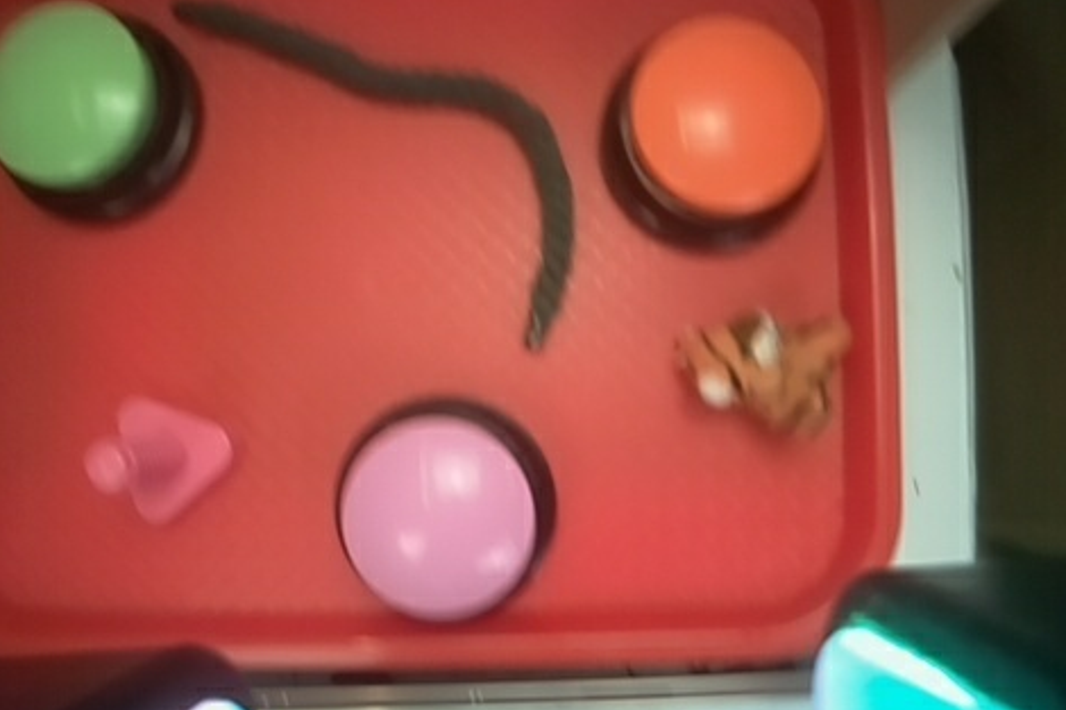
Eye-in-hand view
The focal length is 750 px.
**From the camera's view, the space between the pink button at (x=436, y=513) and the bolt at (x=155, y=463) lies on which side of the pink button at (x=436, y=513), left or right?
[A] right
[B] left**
B

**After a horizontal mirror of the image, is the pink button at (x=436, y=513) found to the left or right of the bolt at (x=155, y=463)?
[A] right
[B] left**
B

